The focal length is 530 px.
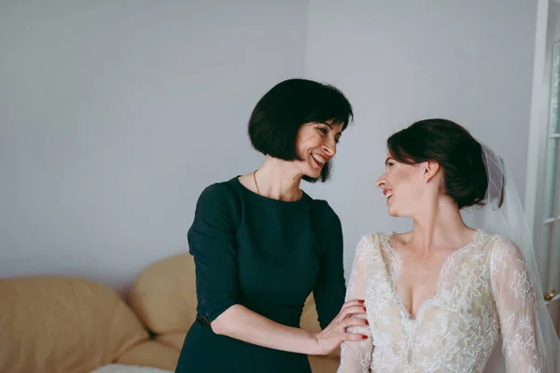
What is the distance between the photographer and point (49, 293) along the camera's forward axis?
7.42 ft

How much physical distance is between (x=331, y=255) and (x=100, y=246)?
4.67ft

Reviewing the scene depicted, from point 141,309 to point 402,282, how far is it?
5.23 feet

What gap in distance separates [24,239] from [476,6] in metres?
2.31

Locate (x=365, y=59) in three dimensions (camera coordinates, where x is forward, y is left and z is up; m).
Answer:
(3.06, -0.49, 0.74)

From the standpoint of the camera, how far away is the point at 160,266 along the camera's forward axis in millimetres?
2725

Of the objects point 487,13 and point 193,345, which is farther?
point 487,13

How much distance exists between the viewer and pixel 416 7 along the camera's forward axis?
277 cm

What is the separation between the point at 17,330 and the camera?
2.10 metres

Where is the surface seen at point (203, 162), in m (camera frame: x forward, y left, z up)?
(2.88, 0.42, 0.13)

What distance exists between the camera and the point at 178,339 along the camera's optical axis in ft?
8.63

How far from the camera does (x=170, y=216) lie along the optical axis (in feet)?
9.12

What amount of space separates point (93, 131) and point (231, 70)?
0.88 metres

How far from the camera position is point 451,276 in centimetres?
138

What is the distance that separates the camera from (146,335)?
2588 millimetres

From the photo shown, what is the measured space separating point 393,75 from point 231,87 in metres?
0.90

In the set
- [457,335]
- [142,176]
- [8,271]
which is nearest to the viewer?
[457,335]

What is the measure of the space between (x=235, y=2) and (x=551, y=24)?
161 cm

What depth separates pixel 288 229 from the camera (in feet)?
4.78

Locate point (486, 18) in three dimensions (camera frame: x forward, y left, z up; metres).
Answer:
(2.48, -0.97, 0.79)

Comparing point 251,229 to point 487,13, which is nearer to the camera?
point 251,229

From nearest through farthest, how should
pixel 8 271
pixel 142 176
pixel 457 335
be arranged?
pixel 457 335 < pixel 8 271 < pixel 142 176

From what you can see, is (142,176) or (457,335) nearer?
(457,335)
